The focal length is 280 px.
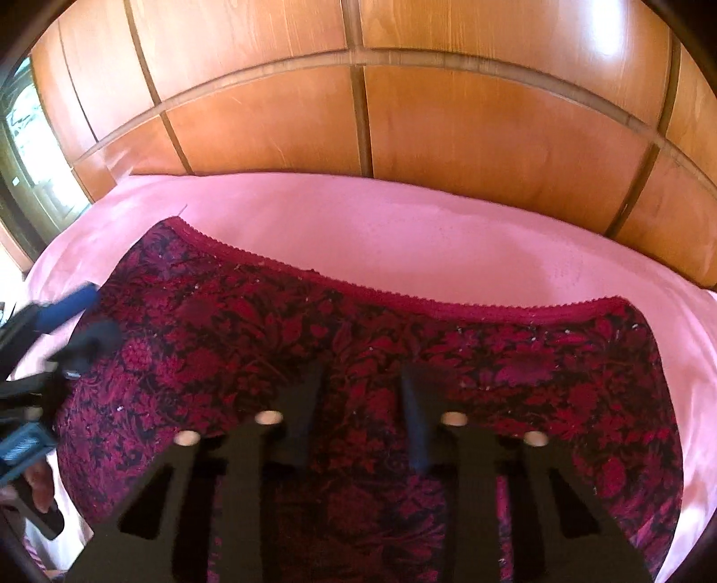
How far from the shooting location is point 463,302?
201 millimetres

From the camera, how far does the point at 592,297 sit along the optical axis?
197 mm

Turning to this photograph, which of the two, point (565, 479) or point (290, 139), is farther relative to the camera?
point (290, 139)

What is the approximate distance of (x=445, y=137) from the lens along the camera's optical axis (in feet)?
0.95

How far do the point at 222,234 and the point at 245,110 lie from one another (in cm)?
21.6

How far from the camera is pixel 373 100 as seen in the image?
276 millimetres

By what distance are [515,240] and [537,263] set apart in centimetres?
3.6

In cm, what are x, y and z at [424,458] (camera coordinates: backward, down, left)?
(-6.6, 4.4, -1.8)

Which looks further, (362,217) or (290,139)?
(290,139)

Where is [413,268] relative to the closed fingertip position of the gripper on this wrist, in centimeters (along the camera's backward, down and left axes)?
(-9.8, -6.1, -4.3)

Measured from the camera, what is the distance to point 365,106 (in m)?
0.29

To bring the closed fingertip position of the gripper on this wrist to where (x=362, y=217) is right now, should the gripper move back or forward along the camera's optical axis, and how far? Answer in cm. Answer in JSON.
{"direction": "forward", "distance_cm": 14.8}

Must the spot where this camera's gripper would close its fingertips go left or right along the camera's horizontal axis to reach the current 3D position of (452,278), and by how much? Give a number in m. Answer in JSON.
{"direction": "right", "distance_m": 0.074}

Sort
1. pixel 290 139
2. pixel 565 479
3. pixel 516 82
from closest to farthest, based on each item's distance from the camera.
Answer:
pixel 565 479 < pixel 516 82 < pixel 290 139

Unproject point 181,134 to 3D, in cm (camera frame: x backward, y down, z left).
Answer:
(-37.5, -30.6, 33.6)

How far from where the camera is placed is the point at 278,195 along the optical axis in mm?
322

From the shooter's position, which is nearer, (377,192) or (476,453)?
(476,453)

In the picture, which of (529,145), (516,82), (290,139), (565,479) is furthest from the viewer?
(290,139)

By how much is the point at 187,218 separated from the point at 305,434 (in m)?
0.35

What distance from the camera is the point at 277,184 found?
1.134ft

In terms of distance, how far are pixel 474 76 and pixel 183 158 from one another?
1.736 ft

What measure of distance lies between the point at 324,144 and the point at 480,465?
39.7 cm

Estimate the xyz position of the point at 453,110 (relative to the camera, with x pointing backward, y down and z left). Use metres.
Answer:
(-0.258, -0.217, -0.108)

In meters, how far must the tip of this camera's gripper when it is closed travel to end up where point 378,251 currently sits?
0.14

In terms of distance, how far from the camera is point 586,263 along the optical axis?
0.738 ft

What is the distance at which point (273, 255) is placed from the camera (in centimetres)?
24.9

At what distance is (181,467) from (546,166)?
0.41 metres
